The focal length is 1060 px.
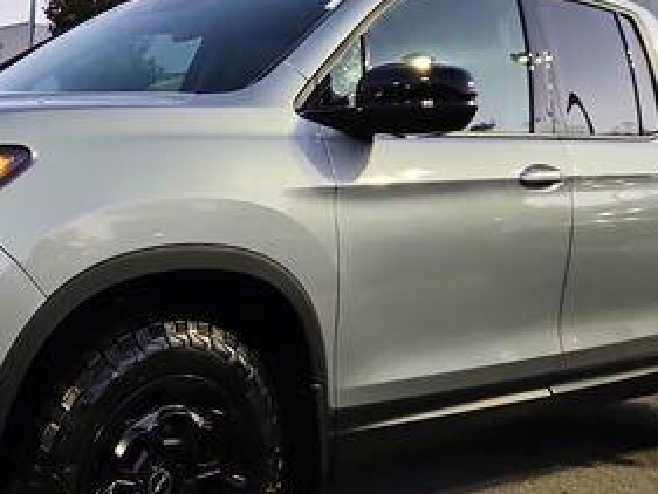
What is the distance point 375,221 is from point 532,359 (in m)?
0.90

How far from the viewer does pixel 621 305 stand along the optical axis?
3927 millimetres

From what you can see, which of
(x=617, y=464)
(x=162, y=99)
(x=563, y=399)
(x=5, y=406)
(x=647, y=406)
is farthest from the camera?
(x=647, y=406)

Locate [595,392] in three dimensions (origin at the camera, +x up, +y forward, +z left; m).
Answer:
(-0.51, 3.90, -0.92)

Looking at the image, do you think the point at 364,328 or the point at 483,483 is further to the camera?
the point at 483,483

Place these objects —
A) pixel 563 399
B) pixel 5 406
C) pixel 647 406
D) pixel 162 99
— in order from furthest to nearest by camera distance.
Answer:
1. pixel 647 406
2. pixel 563 399
3. pixel 162 99
4. pixel 5 406

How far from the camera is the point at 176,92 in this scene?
290cm

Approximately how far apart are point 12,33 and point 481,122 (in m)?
54.2

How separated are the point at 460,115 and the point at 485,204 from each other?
0.47 meters

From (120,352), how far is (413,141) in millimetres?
1131

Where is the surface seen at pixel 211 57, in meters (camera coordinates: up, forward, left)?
(0.56, 3.13, 0.34)

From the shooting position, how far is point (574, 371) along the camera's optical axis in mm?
3752

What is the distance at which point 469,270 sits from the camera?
3.24m

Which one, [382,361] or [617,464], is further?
[617,464]

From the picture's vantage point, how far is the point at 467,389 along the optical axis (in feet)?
10.8

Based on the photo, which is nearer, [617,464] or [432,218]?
[432,218]

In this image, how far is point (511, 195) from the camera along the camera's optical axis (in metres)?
3.38

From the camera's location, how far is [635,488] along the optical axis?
4.38 meters

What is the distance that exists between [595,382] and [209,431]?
1.75 m

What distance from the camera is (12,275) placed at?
2142mm

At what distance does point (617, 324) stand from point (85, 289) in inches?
88.8

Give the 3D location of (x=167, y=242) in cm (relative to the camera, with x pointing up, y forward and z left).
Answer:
(1, 245, 37)

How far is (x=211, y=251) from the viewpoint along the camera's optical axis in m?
2.54
